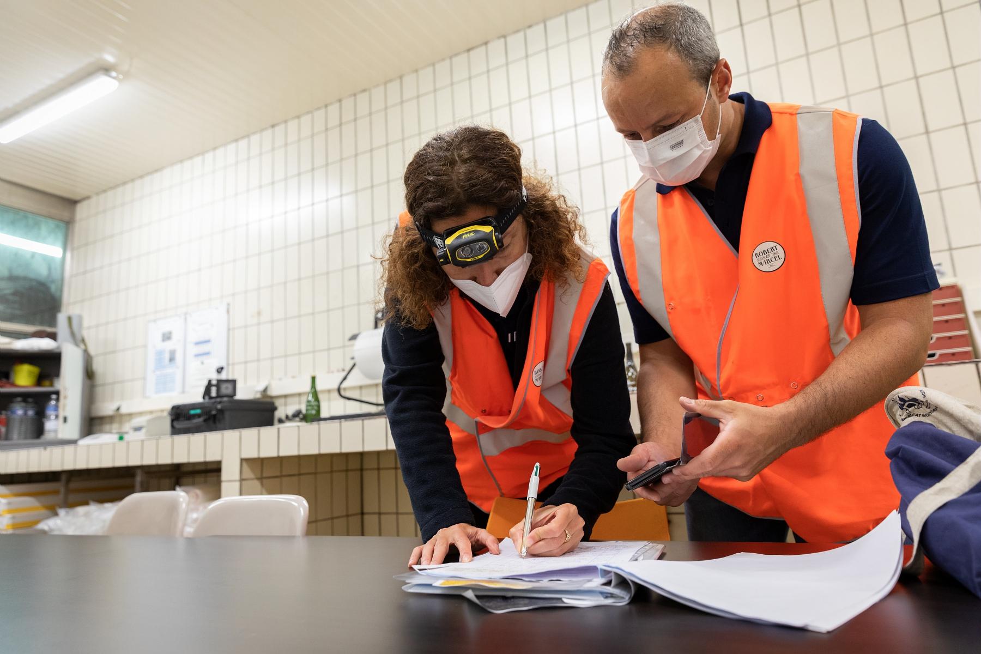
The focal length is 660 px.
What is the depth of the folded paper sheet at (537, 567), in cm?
75.7
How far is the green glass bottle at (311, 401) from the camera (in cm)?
380.1
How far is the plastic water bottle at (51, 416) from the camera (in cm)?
492.6
